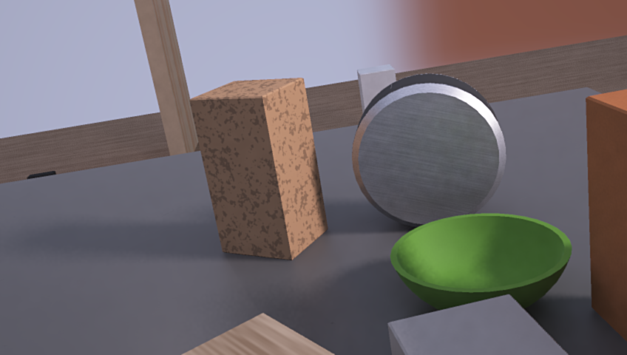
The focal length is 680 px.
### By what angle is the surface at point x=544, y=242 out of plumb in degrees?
28 degrees

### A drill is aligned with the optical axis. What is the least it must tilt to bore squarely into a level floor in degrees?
71 degrees

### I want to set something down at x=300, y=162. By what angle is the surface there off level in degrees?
90 degrees

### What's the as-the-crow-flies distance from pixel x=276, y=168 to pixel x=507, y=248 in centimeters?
12.5 cm

